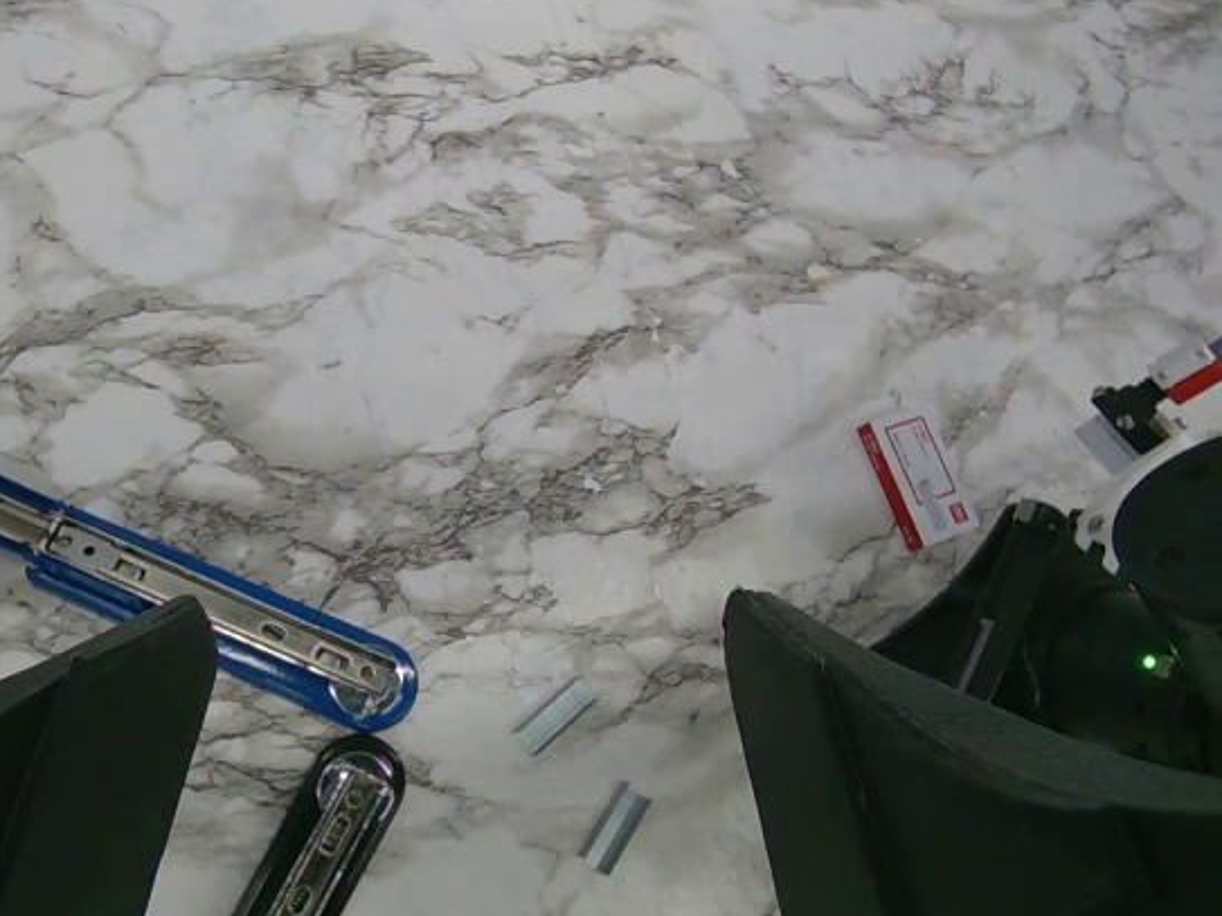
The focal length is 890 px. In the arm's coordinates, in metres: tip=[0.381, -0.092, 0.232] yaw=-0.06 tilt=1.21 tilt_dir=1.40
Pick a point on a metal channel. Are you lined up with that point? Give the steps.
Metal channel: at (354, 788)
Where the gripper would land if lowered vertically: (346, 717)
Offset right in the image ≈ 0.004 m
Offset up in the image ≈ -0.027 m
Image right, in the arm's axes = (cos(yaw), sin(yaw)) = (cos(-0.06), sin(-0.06)) = (0.998, -0.060)
Image up, in the arm's axes = (-sin(yaw), cos(yaw)) = (0.060, 0.998)
Move = offset right × image right + offset up × image up = 0.004 × (0.998, -0.060) + (-0.027) × (0.060, 0.998) = (0.002, -0.027) m
Goal = tip + move = (0.381, -0.092) + (0.002, -0.027) = (0.383, -0.119) m
Distance to move = √(0.002² + (-0.027)²) = 0.027 m
Lined up (within 0.02 m)? 0.027 ≥ 0.02, so no
